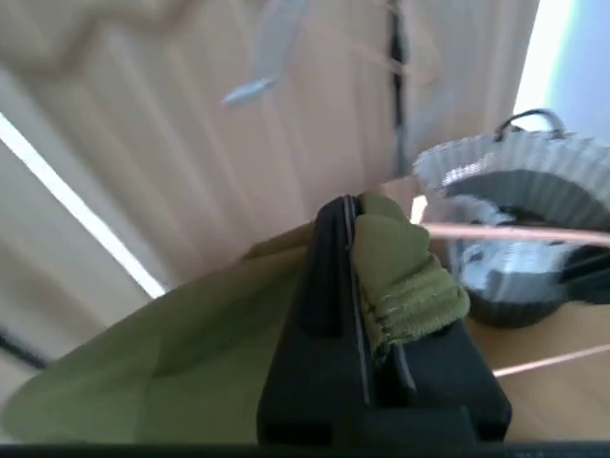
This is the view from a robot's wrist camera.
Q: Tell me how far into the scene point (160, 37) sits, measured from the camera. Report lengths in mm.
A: 673 millimetres or so.
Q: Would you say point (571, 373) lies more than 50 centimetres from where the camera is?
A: Yes.
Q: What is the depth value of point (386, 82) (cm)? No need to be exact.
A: Close to 103 centimetres.
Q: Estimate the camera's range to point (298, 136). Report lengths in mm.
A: Roughly 960 millimetres.
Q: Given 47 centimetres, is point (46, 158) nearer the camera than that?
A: No.
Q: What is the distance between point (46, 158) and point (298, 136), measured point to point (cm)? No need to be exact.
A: The distance is about 51 centimetres.
